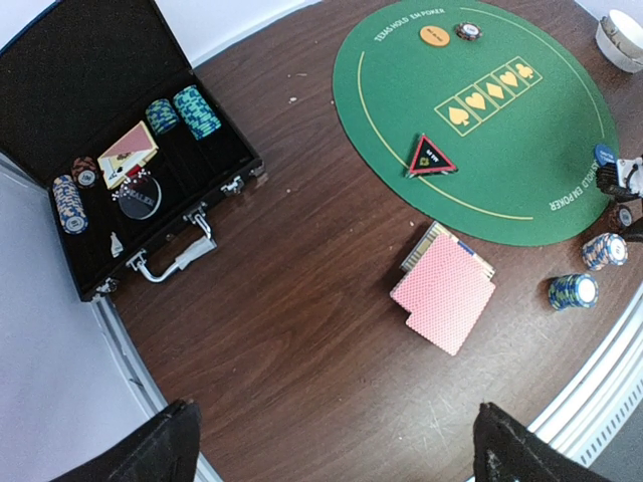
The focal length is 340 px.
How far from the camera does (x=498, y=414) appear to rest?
0.264 feet

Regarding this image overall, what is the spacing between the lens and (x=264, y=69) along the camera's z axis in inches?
17.94

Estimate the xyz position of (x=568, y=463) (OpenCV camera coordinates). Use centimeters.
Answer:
(5.4, 4.9, 5.4)

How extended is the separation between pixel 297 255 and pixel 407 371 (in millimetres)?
180

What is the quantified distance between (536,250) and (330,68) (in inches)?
15.00

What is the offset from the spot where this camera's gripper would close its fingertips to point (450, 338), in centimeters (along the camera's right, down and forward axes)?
(12.1, 3.6, 22.8)

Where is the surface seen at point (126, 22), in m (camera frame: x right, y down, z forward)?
(-0.264, -0.296, 0.313)

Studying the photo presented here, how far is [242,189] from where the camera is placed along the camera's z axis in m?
0.41

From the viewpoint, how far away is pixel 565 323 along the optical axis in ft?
1.15

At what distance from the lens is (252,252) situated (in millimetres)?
390

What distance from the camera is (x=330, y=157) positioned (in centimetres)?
41.4

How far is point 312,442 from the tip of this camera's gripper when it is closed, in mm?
291

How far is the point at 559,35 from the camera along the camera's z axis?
46.6 centimetres

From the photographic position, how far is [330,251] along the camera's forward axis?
38.5cm

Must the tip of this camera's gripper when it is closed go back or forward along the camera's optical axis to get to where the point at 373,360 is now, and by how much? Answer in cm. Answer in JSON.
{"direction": "forward", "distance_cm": 26.2}

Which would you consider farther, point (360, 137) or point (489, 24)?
point (489, 24)

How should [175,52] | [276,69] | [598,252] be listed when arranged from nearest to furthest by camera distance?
[598,252] → [175,52] → [276,69]

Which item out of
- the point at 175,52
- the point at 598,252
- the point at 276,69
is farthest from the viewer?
the point at 276,69

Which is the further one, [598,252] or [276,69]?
[276,69]

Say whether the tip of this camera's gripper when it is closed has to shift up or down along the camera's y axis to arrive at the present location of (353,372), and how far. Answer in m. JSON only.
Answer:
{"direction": "down", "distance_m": 0.079}

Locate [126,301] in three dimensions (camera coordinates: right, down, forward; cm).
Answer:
(-26.5, 6.5, 38.2)

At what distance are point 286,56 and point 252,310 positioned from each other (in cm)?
37.8

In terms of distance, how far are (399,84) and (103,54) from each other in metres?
0.41

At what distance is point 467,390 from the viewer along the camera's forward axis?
0.34 m

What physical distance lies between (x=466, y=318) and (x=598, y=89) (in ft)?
1.68

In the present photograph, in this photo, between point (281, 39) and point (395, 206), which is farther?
point (281, 39)

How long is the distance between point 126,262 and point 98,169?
16.9 cm
